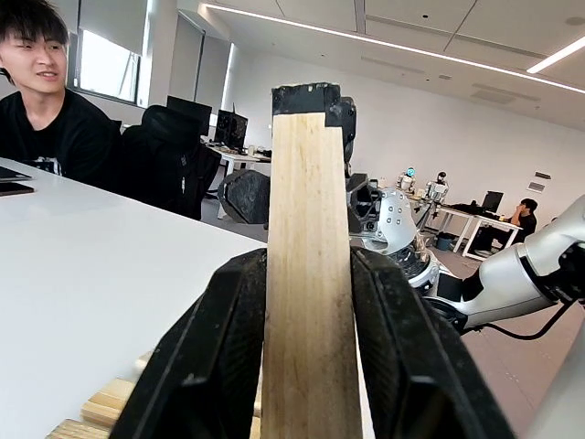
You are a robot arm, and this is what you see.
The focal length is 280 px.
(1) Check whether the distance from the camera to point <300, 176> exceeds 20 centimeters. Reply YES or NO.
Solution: NO.
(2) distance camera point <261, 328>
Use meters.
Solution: 0.082 meters.
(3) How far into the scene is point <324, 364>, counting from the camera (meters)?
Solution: 0.079 meters.
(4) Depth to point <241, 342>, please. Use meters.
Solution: 0.066 meters.
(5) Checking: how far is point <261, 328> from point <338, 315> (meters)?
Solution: 0.023 meters.
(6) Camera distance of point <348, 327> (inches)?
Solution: 3.2 inches.
